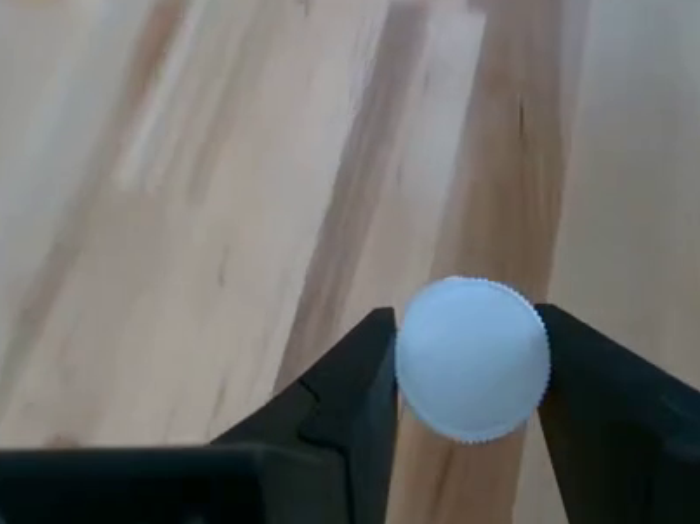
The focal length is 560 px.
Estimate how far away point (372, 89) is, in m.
0.236
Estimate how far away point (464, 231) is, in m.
0.214
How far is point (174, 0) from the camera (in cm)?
25.2
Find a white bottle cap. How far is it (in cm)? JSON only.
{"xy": [473, 360], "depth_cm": 9.1}
